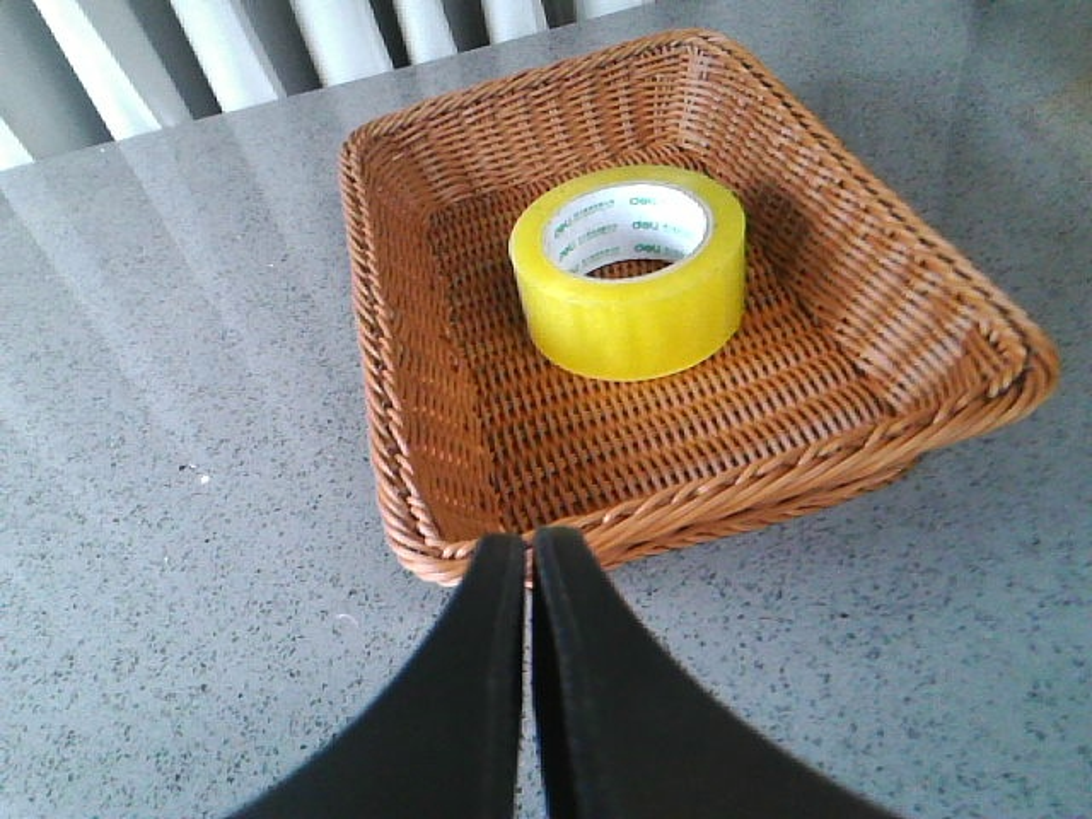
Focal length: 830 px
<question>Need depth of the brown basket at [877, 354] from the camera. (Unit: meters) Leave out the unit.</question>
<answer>0.357</answer>
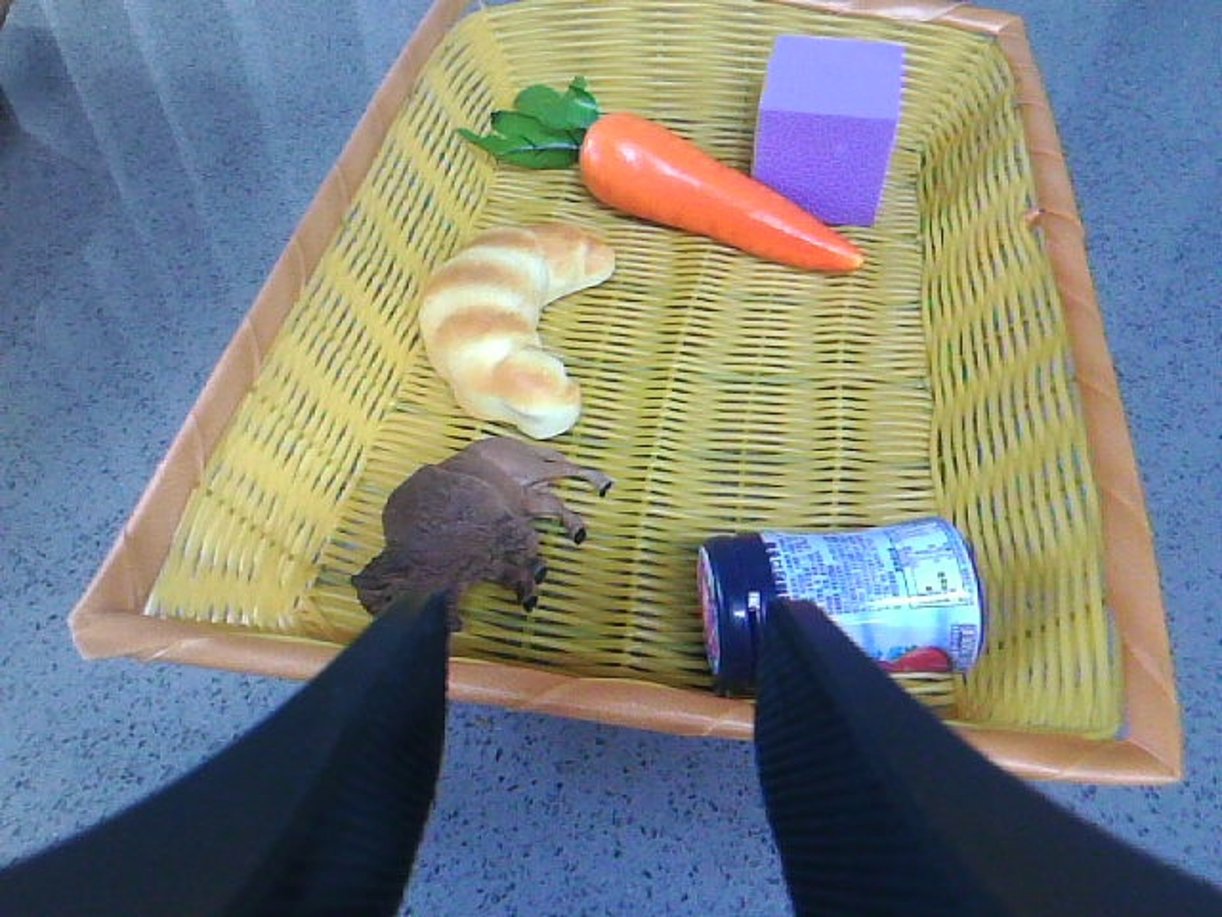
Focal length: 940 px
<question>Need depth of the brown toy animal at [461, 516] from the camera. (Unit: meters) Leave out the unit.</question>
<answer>0.314</answer>
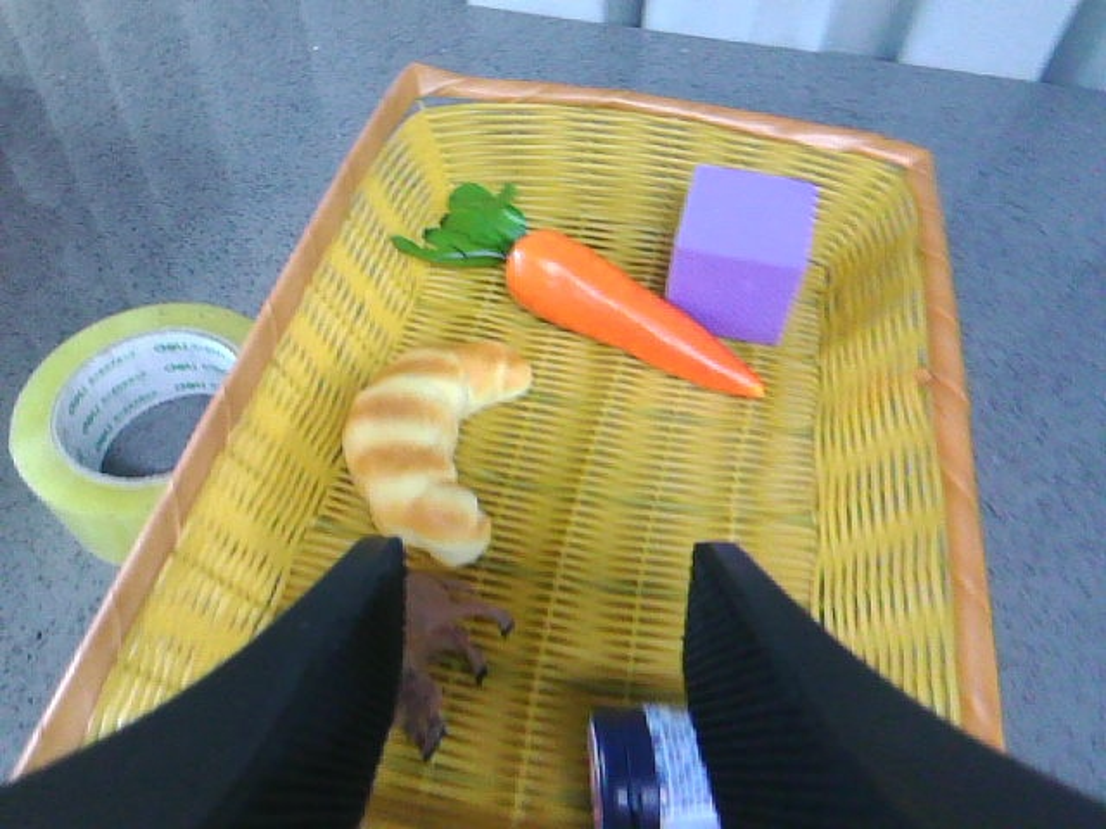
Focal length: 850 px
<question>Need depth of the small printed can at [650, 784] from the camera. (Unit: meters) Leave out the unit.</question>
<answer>0.268</answer>
